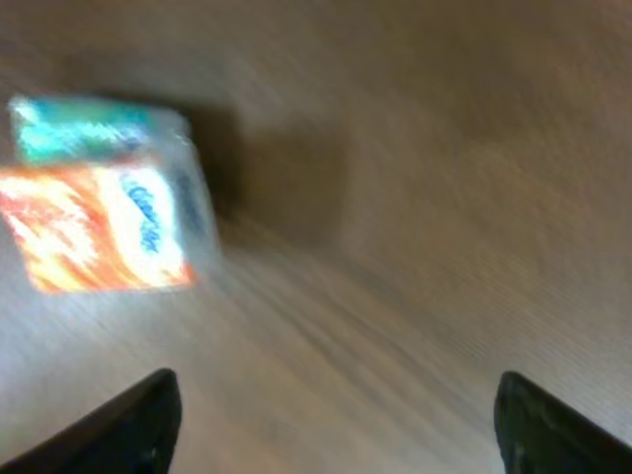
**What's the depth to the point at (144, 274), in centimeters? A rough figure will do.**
about 17 cm

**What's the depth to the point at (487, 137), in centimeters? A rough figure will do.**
about 15 cm

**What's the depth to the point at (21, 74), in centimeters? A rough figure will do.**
about 23 cm

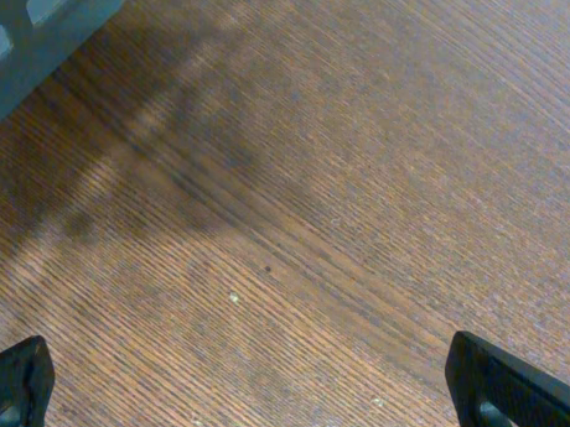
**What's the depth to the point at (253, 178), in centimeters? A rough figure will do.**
about 19 cm

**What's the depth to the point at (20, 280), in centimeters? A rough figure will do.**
about 15 cm

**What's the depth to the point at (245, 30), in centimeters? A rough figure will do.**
about 21 cm

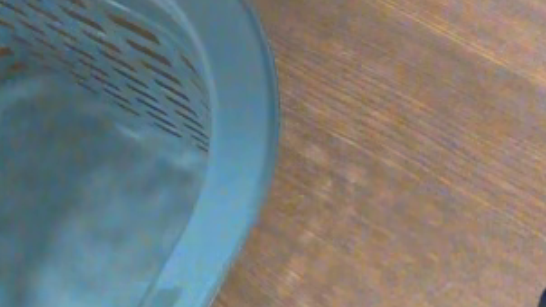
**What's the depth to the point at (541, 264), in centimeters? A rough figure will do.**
about 41 cm

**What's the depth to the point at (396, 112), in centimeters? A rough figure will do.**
about 45 cm

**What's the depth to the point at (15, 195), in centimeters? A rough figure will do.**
about 46 cm

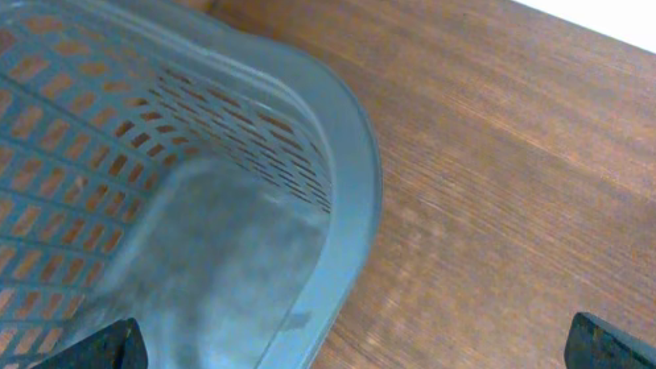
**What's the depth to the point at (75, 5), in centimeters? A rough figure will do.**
about 22 cm

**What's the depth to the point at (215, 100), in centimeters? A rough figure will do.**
about 26 cm

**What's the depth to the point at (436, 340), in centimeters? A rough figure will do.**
about 40 cm

